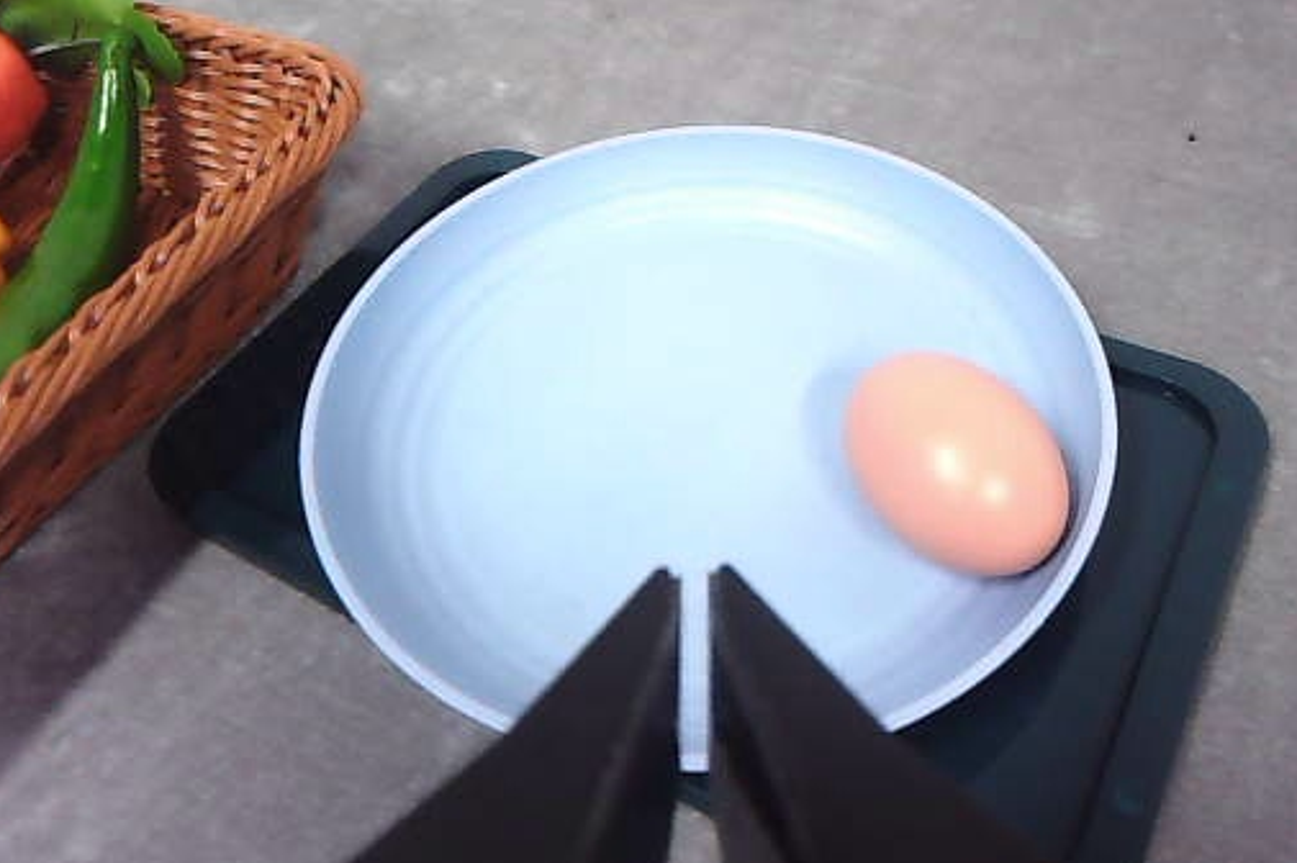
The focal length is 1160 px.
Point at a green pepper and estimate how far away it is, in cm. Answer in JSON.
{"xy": [83, 250], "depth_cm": 34.1}
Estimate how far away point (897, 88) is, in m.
0.417
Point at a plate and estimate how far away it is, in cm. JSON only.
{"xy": [579, 391], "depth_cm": 31.7}
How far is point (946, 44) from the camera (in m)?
0.432
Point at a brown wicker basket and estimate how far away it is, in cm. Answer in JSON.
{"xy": [242, 127], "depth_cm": 36.9}
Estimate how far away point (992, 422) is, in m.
0.256
